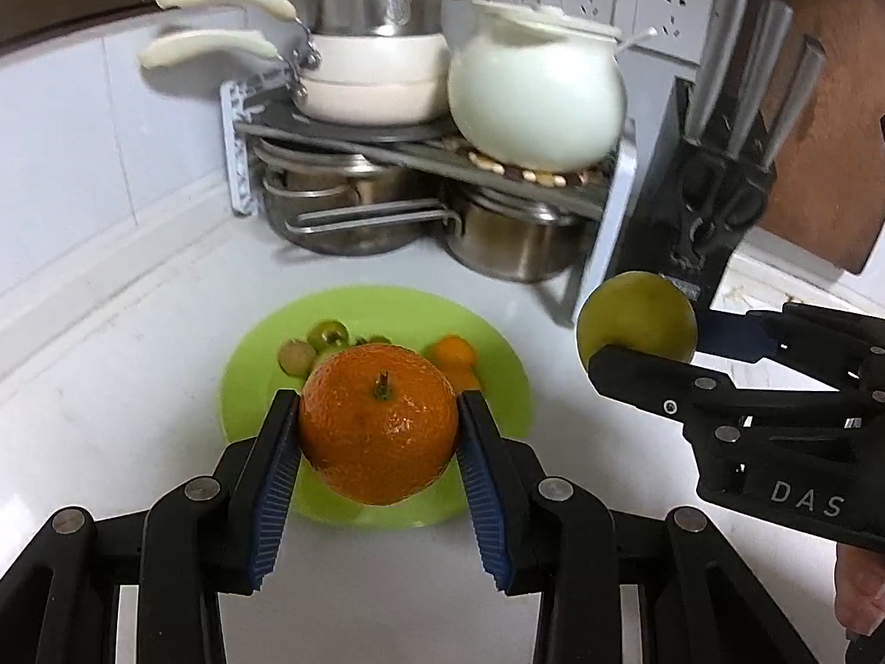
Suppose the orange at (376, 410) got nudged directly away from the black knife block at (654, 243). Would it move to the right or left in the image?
Left.

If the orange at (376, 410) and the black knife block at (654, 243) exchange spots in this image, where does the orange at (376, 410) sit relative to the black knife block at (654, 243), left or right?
Right.

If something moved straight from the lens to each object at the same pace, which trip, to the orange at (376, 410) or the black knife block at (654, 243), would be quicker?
The orange.

